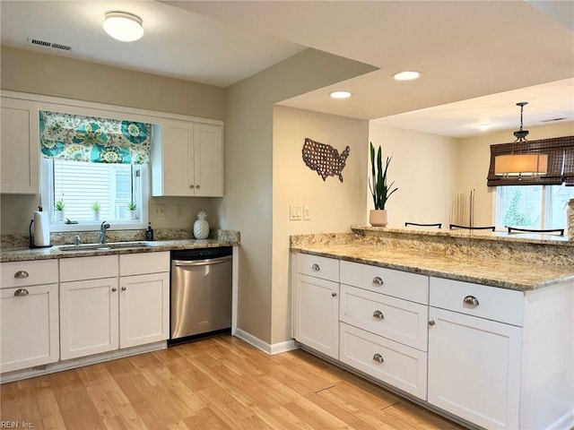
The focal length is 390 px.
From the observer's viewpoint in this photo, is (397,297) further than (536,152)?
No

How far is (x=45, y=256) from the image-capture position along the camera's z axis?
2.68m

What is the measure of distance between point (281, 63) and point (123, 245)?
6.68 feet

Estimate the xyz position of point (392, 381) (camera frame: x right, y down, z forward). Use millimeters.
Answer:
(659, 1040, 2461)

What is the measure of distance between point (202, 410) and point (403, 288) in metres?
1.40

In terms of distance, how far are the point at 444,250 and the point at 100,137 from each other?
297cm

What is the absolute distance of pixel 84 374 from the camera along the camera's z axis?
2.78 metres

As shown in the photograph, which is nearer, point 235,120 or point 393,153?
point 235,120

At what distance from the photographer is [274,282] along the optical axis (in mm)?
3238

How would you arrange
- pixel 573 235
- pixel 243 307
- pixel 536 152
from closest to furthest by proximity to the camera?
pixel 573 235 → pixel 243 307 → pixel 536 152

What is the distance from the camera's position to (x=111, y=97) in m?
3.24

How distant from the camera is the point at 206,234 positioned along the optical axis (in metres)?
3.88

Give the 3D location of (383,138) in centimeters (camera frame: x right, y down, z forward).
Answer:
(145, -116, 593)

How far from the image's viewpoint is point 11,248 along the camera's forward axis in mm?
3000

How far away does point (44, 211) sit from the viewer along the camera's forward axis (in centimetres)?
314

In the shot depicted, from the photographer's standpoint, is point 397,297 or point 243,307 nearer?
point 397,297

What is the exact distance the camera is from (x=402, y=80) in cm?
246

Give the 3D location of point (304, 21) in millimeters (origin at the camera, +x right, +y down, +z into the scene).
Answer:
(75, -831, 1693)

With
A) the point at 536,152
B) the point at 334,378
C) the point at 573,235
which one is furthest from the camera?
the point at 536,152

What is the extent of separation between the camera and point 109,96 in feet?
10.6

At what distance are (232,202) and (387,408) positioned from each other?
2162 mm

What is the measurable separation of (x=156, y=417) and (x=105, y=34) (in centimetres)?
242

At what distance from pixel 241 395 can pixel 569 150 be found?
5.46 m
